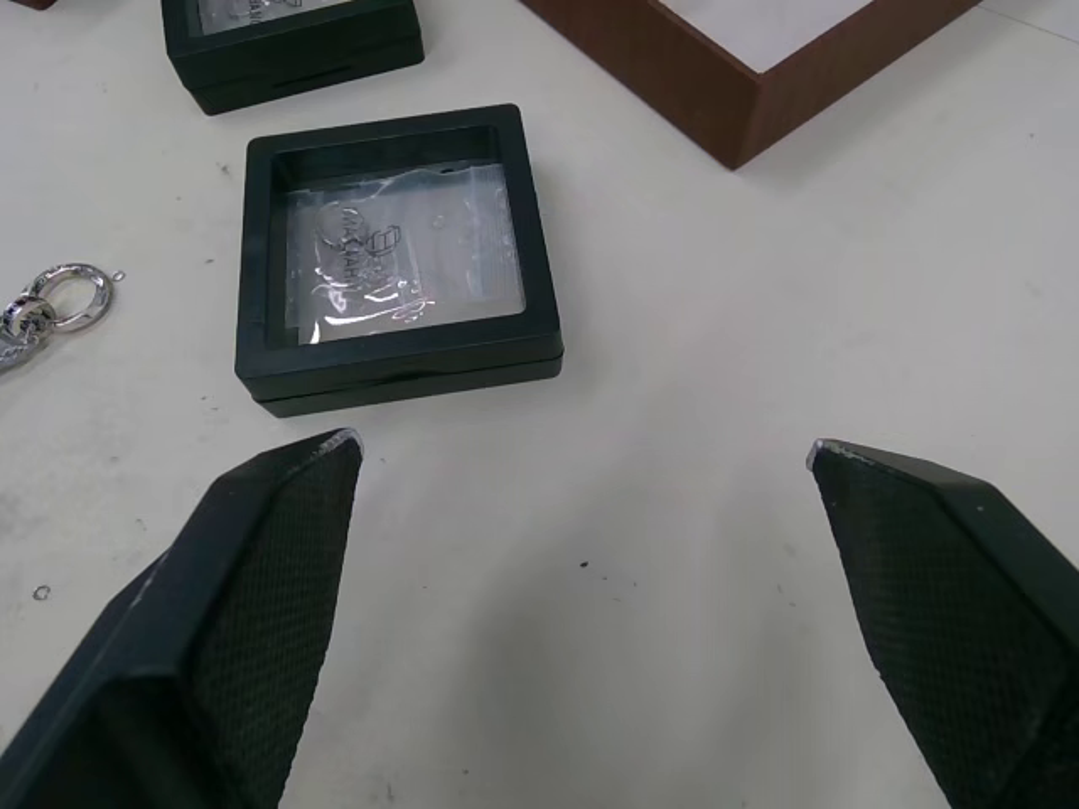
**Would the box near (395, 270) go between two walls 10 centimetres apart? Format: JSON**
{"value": true}

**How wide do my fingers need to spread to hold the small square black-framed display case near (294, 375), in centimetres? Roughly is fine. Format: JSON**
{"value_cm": 7}

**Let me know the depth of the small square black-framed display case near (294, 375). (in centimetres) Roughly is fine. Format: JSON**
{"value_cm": 13}

